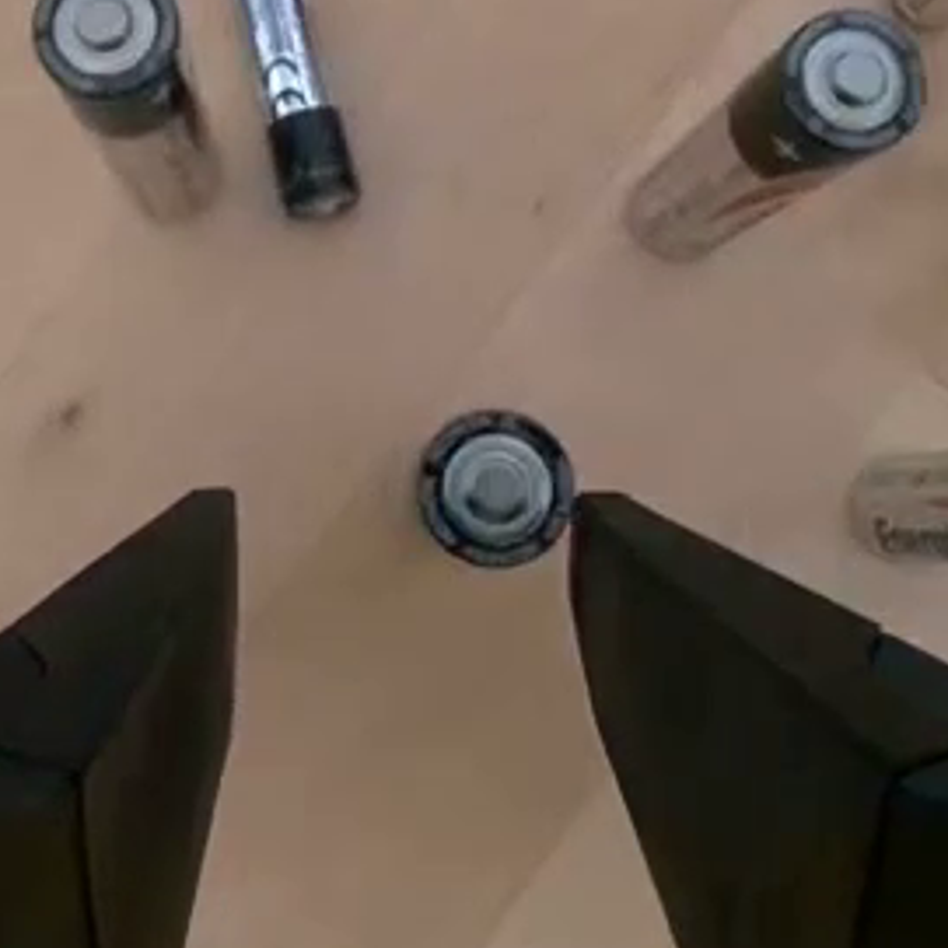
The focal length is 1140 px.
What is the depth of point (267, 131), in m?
0.148
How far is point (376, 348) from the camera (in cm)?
14.9
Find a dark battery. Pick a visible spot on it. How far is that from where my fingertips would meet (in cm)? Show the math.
Where the fingertips would meet: at (419, 552), depth ≈ 11.0 cm
Dark battery: at (106, 12), depth ≈ 10.5 cm
Forward = object depth − fingertip depth = 10.5 − 11.0 = -0.5 cm
Right of the fingertips ≈ -2.9 cm
Down from the fingertips ≈ -5.1 cm
Distance = √(forward² + right² + down²) = √((-0.5)² + (-2.9)² + (-5.1)²) = 5.9 cm
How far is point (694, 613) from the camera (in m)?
0.082
